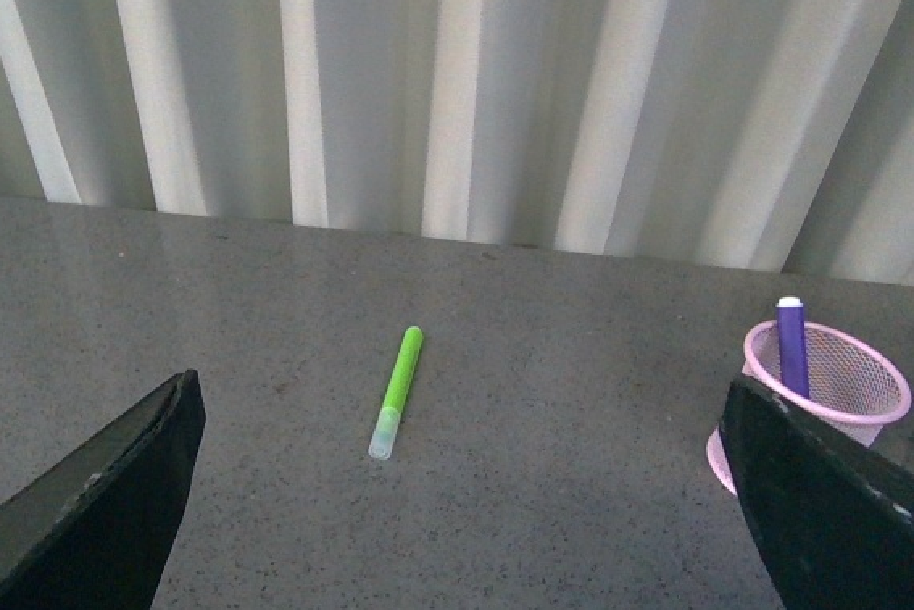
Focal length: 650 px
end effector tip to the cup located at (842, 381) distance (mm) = 435
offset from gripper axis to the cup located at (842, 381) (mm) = right 287 and down 210
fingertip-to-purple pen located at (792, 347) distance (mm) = 393
